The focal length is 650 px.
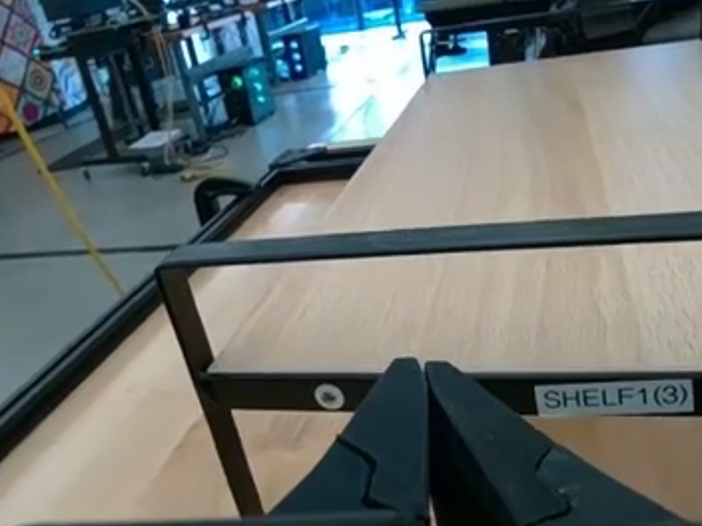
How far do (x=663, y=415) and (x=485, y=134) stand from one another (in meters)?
0.212

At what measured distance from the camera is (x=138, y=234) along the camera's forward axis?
339.0cm

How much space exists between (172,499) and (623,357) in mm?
277

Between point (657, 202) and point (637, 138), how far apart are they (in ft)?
0.241

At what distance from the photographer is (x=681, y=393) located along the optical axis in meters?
0.139

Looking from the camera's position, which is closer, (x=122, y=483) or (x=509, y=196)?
(x=509, y=196)

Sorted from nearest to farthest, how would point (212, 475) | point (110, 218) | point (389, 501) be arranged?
point (389, 501), point (212, 475), point (110, 218)

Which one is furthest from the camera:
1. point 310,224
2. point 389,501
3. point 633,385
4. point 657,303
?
point 310,224

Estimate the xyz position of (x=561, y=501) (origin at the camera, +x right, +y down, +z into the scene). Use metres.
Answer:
(0.020, 0.023, 0.061)

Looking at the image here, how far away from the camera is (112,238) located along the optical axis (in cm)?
342.5

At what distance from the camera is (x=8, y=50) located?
4.596 meters

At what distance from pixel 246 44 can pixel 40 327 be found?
2916mm

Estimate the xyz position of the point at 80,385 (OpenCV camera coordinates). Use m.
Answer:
(-0.196, 0.089, 0.472)

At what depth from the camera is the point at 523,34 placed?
103.5 cm

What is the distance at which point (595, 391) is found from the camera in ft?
0.469

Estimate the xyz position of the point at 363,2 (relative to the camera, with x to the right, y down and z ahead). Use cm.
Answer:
(9.6, -187.6, 466.6)

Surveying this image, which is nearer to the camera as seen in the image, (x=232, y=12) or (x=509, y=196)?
(x=509, y=196)

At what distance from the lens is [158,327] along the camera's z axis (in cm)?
53.0

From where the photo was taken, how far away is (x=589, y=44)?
0.649m

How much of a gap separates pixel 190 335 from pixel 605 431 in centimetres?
25.0

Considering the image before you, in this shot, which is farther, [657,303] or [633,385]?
[657,303]

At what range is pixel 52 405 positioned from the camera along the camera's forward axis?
451 millimetres

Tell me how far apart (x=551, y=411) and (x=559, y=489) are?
9.0 cm
